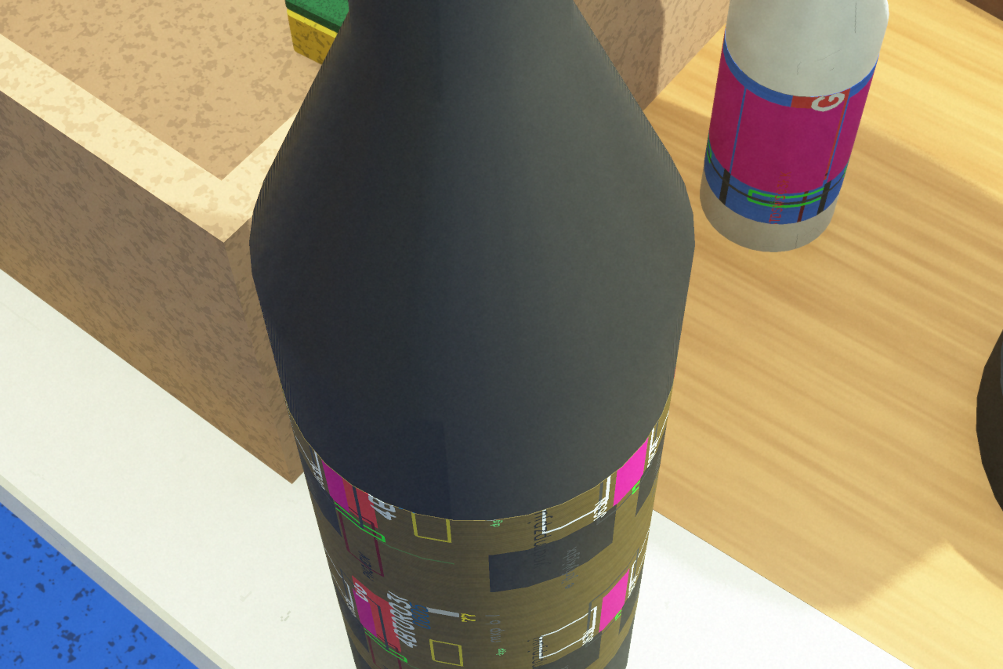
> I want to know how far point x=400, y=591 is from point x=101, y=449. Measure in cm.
Roughly 17.3 centimeters
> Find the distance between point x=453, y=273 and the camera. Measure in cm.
Roughly 22.9 centimeters
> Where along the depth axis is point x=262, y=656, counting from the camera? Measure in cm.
Roughly 41.9 centimeters
